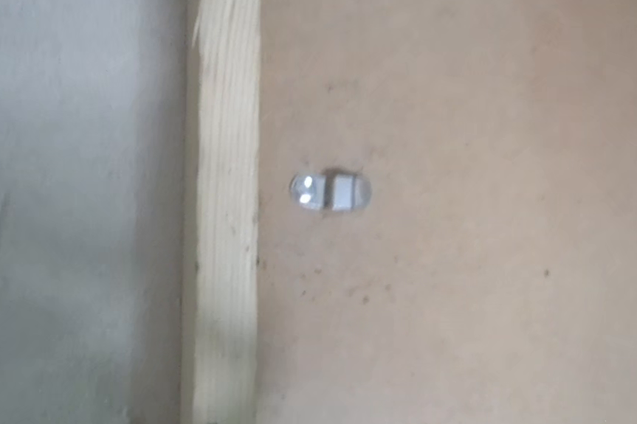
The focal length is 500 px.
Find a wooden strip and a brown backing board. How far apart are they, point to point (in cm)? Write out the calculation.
Wooden strip: at (222, 129), depth ≈ 12.6 cm
Brown backing board: at (596, 0), depth ≈ 17.1 cm
Offset in the image plane ≈ 13.4 cm
Depth offset = 17.1 - 12.6 = 4.5 cm
Total distance = sqrt(offset in the image plane^2 + depth offset^2) = sqrt(13.4^2 + 4.5^2) = 14.1 cm
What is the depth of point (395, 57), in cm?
14.8
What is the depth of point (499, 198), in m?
0.156
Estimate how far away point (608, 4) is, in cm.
17.2
